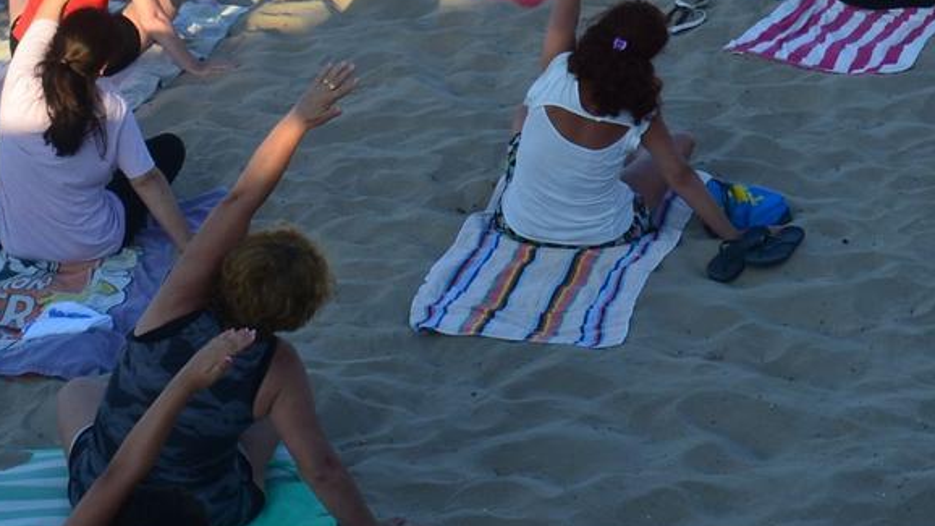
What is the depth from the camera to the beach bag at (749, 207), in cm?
615.6
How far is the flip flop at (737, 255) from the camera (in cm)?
594.9
